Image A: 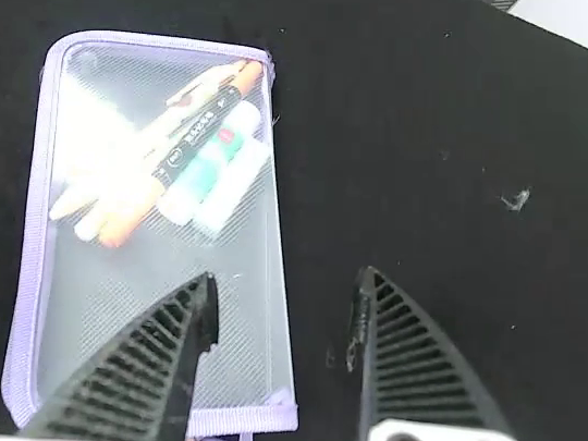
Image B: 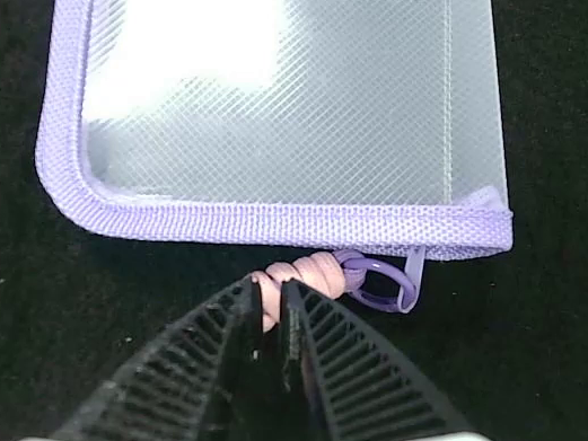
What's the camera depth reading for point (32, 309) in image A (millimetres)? About 214 mm from the camera.
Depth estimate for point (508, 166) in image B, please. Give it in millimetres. Approximately 178 mm.
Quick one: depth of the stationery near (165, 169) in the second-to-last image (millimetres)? Estimated at 268 mm.
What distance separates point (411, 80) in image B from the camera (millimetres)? Looks like 176 mm.
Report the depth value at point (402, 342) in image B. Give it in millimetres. It's about 159 mm away.
